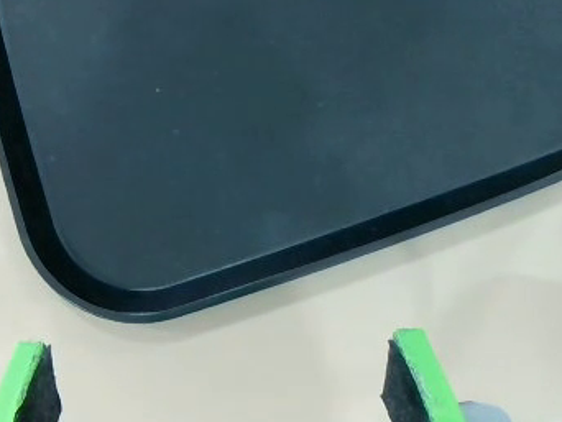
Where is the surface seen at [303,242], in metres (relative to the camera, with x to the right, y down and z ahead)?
(0.011, 0.015, 0.279)

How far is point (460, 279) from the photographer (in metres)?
0.288

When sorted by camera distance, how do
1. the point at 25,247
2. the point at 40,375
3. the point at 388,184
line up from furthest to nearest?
the point at 388,184, the point at 25,247, the point at 40,375

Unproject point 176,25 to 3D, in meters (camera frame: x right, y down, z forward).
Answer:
(-0.050, -0.091, 0.279)

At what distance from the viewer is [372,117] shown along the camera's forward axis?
0.284 metres

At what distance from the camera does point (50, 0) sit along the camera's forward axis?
0.899 feet

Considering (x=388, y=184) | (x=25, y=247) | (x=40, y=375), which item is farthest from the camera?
(x=388, y=184)

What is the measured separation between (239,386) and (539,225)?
17.3 centimetres

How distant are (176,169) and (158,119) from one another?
0.086 ft

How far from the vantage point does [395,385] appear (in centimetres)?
12.4

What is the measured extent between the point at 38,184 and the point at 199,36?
107 mm

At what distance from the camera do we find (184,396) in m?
0.275

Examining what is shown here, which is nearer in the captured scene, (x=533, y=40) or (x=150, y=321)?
(x=150, y=321)

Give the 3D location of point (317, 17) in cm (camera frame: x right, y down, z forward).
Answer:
(1.9, -9.6, 28.4)

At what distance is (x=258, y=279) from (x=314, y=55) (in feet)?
0.365

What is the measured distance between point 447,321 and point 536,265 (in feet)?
0.186

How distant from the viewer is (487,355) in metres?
0.288

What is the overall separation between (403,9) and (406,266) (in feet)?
0.424

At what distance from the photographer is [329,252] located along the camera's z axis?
10.71 inches

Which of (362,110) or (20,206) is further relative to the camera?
(362,110)

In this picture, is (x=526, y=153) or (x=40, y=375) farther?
(x=526, y=153)

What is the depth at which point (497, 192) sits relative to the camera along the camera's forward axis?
279 mm

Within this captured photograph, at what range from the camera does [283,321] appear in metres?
0.280
